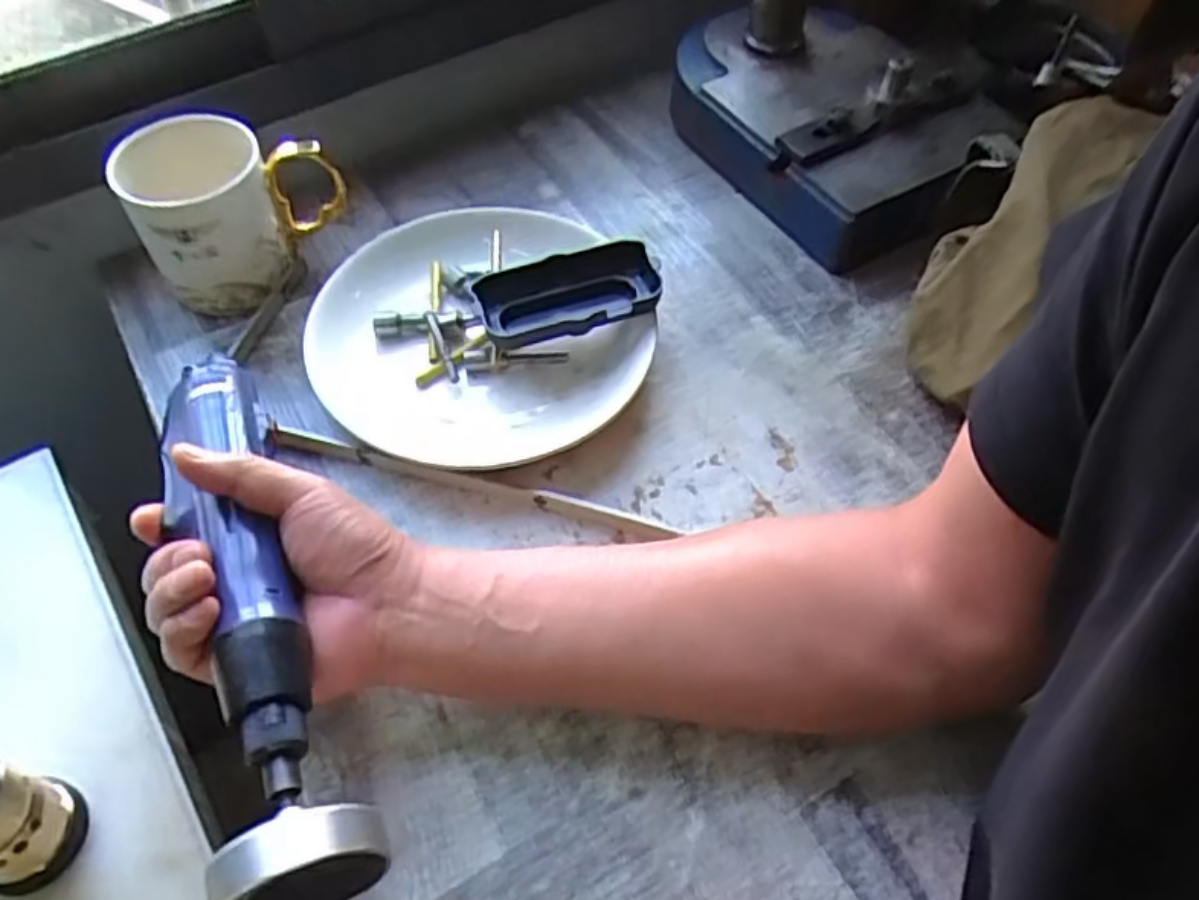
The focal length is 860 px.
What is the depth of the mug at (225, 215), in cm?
53.9
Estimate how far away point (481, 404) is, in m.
0.500
